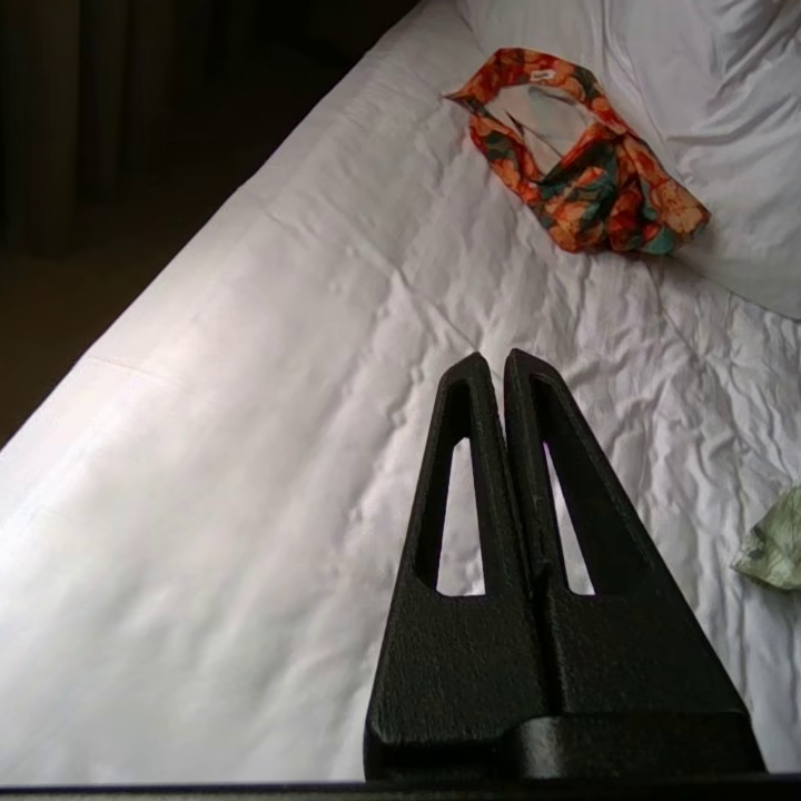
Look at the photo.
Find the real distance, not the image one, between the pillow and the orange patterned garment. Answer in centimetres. Roughly 30.9 cm.
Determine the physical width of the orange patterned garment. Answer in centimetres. Roughly 20.2 cm.
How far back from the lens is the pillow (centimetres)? Roughly 106.4 cm.
